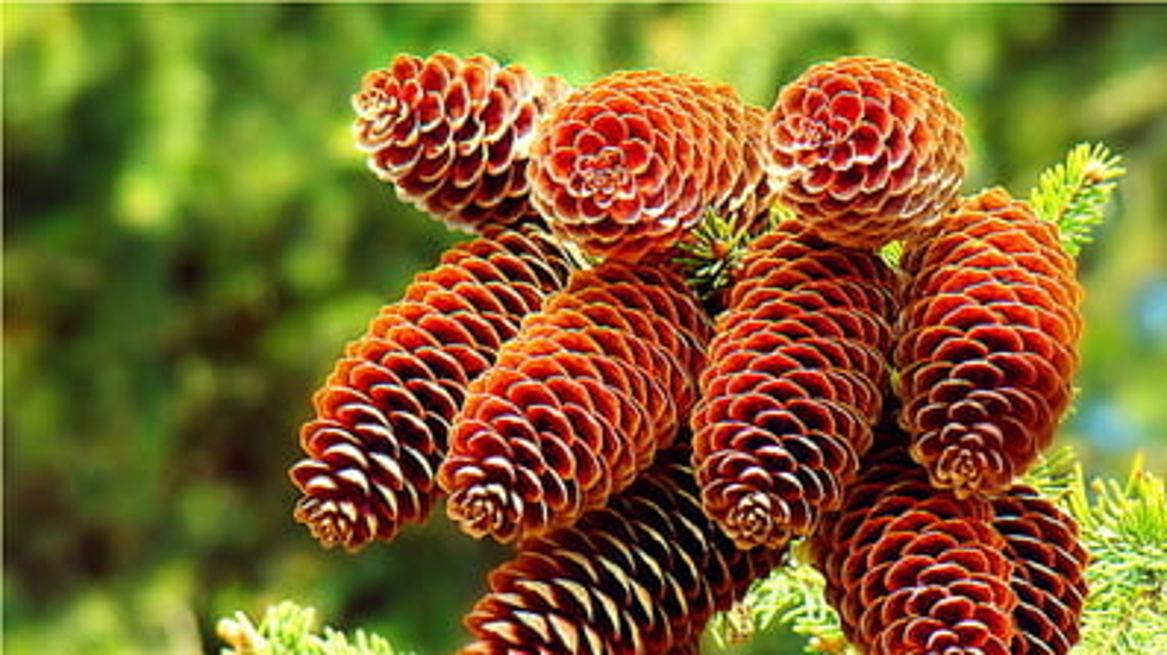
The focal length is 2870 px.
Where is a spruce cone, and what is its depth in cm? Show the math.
Position in the image: (792, 386)
Edges: (751, 544), (827, 245)
Apparent size = sqrt((827 - 751)^2 + (544 - 245)^2) = 309 px
Actual size: about 7.9 cm
Distance = focal length * actual size / apparent size = 2870 * 7.9 / 309 = 73.4 cm
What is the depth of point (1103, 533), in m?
0.84
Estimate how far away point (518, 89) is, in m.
0.81
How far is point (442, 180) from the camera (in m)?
0.80
